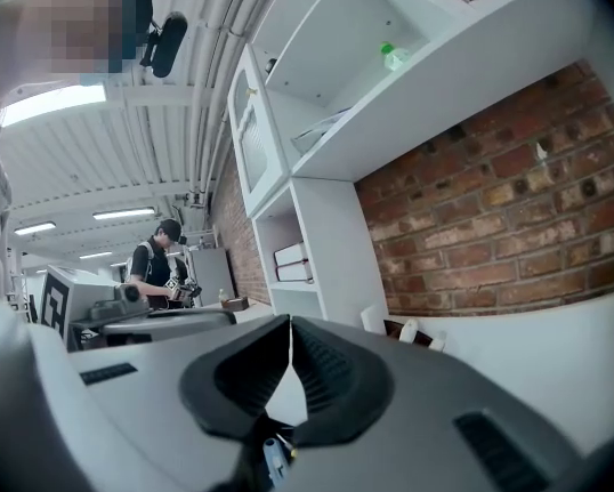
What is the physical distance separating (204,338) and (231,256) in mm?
2572

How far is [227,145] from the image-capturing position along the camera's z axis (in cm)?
176.4

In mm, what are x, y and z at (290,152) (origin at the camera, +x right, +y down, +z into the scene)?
(-38, -226, 380)

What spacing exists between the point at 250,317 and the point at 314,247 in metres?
1.047

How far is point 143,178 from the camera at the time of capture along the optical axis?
78.02 inches

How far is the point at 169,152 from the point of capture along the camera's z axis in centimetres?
181.6

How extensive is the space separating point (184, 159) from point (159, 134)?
0.646 m

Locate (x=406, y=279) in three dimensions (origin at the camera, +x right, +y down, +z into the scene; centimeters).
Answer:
(31.4, 10.6, 50.6)

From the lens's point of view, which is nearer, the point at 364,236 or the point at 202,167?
the point at 364,236

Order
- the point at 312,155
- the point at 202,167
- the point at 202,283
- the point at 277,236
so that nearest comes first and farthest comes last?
1. the point at 312,155
2. the point at 277,236
3. the point at 202,167
4. the point at 202,283

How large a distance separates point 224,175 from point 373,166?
2264 millimetres

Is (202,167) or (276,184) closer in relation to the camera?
(276,184)

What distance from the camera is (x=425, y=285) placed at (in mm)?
461

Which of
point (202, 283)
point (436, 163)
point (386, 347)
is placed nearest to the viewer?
point (386, 347)

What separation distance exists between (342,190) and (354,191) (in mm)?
53

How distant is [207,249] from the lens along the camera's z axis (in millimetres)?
2299

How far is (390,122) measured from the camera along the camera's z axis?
9.62 inches

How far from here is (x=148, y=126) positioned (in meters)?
1.257

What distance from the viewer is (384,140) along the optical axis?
11.91 inches

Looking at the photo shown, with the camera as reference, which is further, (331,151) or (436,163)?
(436,163)

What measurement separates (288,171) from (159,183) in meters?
3.345

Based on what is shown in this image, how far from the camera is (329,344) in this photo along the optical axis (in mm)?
81

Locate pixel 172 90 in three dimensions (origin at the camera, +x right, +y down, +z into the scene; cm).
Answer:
(-124.9, -146.5, 97.2)
